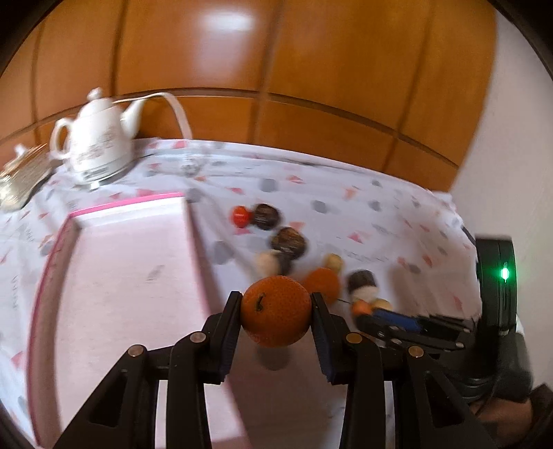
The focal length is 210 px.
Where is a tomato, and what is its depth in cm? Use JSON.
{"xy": [241, 216], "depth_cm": 27.3}
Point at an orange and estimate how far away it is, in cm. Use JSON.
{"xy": [275, 309], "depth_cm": 9.7}
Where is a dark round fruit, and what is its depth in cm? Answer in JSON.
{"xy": [265, 216], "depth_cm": 28.5}
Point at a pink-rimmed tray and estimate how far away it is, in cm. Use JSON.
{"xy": [120, 283], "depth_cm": 17.7}
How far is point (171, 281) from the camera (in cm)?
19.5
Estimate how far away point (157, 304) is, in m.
0.173
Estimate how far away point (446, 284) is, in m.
0.279
